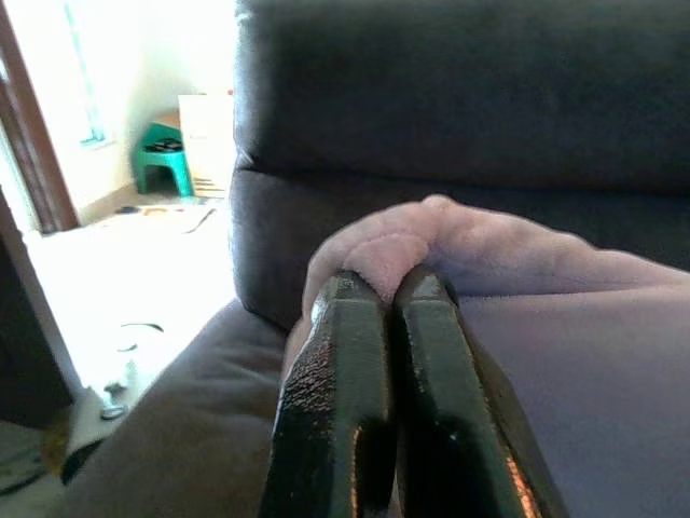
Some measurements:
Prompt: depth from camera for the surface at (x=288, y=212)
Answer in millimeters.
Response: Roughly 509 mm

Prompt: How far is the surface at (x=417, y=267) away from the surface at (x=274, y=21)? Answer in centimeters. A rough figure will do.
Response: Roughly 45 cm

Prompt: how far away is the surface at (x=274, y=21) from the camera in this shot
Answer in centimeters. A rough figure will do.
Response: Roughly 46 cm

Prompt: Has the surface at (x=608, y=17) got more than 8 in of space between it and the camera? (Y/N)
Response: Y

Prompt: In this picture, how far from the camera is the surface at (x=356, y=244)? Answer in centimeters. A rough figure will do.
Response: Roughly 9 cm

